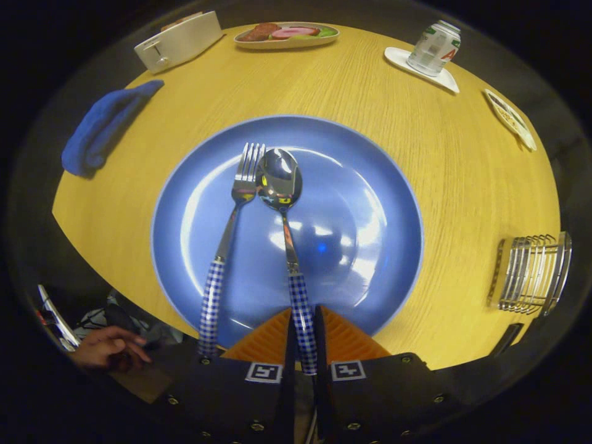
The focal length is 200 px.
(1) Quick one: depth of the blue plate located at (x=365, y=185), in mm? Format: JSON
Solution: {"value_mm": 153}
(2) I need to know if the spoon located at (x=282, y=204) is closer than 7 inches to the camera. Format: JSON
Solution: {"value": true}
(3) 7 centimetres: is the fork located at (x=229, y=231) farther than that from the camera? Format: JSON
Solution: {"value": true}
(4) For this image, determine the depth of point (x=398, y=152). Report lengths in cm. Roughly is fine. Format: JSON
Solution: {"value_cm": 17}
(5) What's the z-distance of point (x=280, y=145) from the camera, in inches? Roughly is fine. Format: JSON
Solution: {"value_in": 6}
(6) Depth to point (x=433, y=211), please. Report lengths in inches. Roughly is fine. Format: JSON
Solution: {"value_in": 6}
